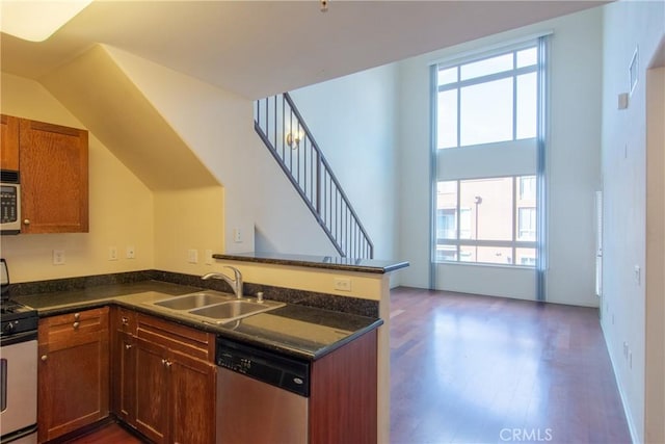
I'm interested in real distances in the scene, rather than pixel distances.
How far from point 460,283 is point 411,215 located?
69.3 inches

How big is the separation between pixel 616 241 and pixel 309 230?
312cm

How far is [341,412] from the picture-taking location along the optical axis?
5.72ft

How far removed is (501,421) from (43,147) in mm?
3832

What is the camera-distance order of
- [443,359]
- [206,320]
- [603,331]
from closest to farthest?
[206,320], [443,359], [603,331]

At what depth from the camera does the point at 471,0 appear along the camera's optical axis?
1713 mm

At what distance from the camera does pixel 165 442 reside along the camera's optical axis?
2174 mm

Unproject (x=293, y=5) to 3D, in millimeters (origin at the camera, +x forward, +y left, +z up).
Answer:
(1762, 193, 1070)

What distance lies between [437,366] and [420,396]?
2.24 feet

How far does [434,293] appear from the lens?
728 centimetres

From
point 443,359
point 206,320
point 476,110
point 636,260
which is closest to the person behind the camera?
point 206,320

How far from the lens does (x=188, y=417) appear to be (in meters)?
2.05

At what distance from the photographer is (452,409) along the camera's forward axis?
2.81 metres

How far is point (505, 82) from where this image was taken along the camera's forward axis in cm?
702

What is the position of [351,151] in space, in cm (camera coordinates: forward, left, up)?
(646, -35, 128)

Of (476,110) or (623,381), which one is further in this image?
(476,110)

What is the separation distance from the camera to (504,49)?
696 centimetres

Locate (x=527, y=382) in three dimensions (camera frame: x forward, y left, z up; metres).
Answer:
(3.27, -1.79, -1.47)

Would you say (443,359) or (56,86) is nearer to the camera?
(56,86)

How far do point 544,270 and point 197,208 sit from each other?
6.28 m

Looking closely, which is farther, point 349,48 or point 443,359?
point 443,359

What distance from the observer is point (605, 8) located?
5254 mm

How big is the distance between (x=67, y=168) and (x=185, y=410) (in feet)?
6.26
